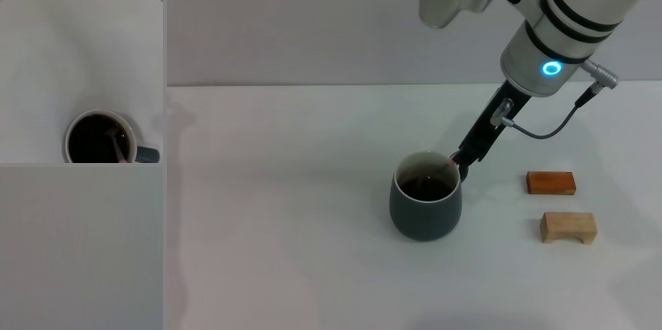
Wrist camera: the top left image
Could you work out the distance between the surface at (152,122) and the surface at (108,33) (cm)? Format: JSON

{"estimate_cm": 16.9}

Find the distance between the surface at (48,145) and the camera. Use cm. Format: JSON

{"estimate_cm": 30.3}

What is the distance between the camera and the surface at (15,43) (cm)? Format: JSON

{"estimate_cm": 36.2}

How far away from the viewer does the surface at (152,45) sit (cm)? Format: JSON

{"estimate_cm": 36.7}

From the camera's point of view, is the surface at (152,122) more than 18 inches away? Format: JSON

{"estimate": false}

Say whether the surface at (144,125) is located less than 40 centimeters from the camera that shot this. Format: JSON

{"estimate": true}

